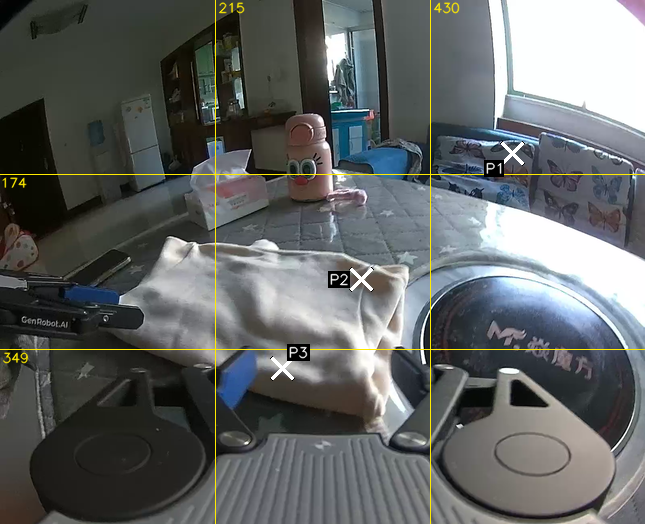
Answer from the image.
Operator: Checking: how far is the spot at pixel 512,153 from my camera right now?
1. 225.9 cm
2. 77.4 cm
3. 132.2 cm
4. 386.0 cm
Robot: 3. 132.2 cm
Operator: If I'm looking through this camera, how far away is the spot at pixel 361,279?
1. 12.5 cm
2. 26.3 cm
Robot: 2. 26.3 cm
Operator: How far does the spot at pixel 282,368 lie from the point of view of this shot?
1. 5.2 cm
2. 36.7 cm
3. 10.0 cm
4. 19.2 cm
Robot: 4. 19.2 cm
